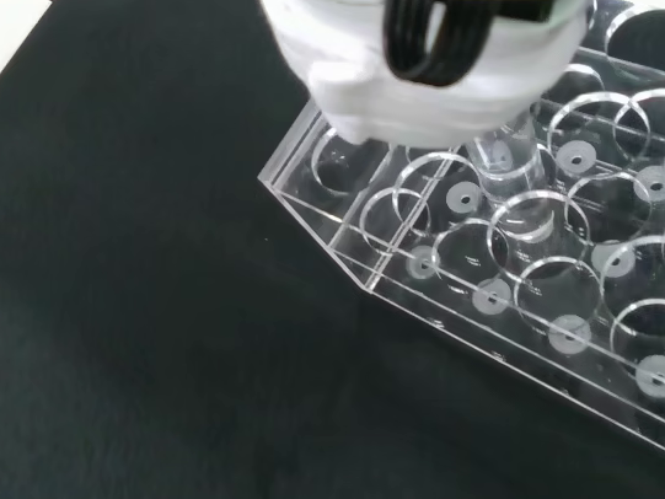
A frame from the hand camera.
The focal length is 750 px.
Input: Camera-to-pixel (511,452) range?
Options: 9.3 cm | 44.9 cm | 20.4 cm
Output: 20.4 cm
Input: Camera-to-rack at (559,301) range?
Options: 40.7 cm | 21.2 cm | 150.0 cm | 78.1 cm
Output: 21.2 cm
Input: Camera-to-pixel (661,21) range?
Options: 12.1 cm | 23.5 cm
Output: 23.5 cm
